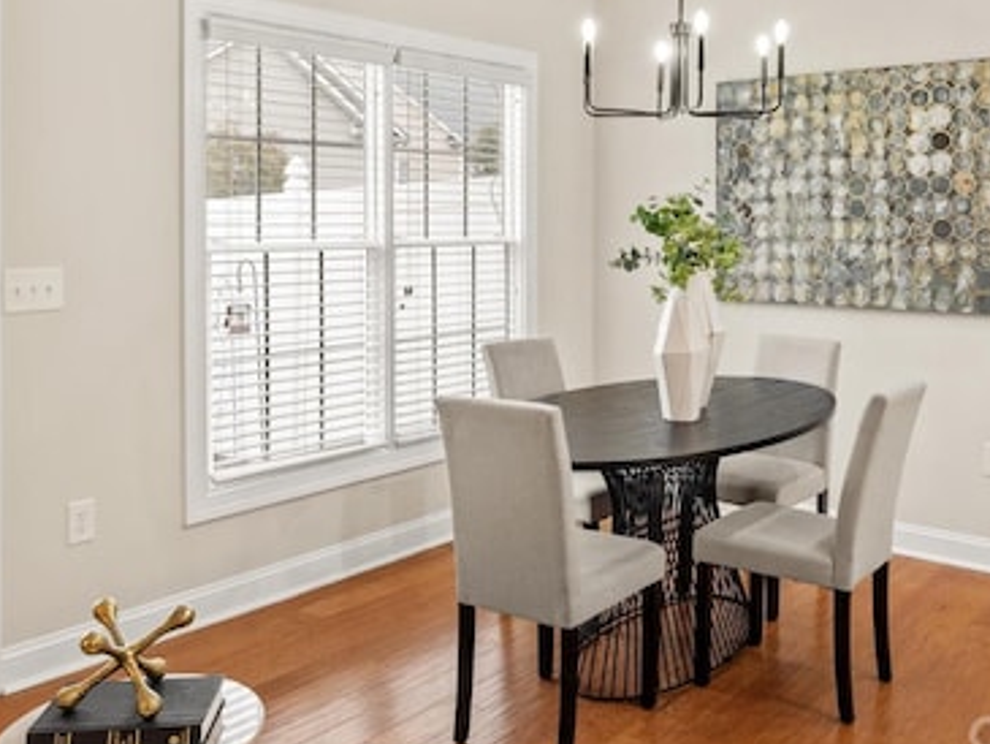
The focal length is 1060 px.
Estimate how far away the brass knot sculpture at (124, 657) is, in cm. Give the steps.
Endpoints: (55, 705), (193, 609)
True span ≈ 27.9 cm
Span in pixels = √((193 - 55)² + (705 - 609)²) = 168 px
Distance = focal length × true span / span in pixels = 1060 × 27.9 / 168 = 176.0 cm
